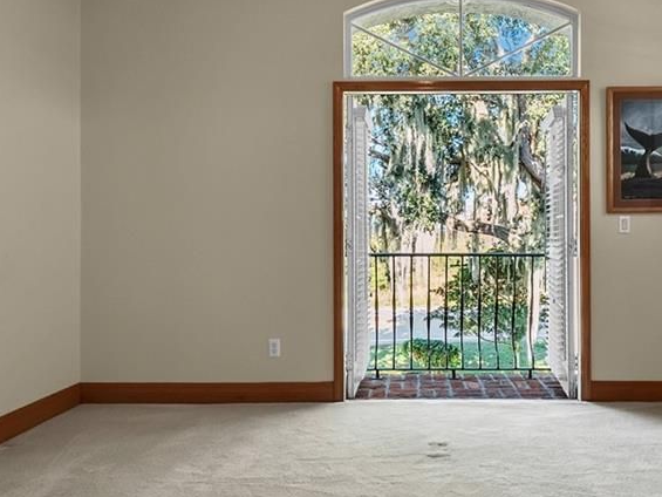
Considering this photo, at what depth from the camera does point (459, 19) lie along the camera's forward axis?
3.77m

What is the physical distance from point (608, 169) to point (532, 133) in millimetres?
2912

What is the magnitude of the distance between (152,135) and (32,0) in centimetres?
92

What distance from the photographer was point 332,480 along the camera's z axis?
103 inches

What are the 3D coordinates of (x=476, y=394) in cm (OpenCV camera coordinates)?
(100, 100, 401)

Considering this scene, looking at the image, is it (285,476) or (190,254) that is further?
(190,254)

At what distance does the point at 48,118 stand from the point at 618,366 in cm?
372

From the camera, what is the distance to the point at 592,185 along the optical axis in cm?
359

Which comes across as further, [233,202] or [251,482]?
[233,202]

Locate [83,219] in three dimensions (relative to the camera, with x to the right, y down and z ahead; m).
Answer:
(-1.51, -0.18, 4.07)

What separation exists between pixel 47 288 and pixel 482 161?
4.34 metres

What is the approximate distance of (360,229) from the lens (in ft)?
13.4

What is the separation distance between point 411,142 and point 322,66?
2.83 meters

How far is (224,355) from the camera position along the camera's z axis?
3949mm

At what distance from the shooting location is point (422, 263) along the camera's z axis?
681cm

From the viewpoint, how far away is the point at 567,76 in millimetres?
3638

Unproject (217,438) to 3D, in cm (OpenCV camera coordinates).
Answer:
(-56, 98, 325)

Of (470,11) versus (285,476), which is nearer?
(285,476)

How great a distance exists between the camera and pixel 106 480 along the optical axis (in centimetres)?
277

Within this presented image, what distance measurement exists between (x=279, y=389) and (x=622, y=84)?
9.51 ft

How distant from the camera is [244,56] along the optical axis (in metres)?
3.91
